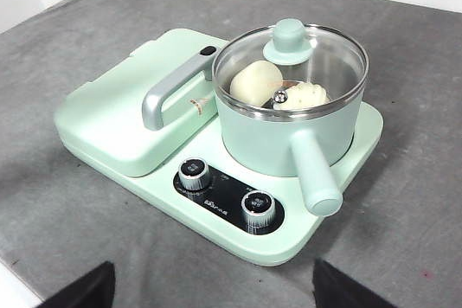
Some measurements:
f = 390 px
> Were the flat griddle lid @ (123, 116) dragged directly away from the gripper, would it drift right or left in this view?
Left.
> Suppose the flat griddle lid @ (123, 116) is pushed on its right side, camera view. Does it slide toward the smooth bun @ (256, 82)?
No.
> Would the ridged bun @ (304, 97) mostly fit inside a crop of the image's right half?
Yes.
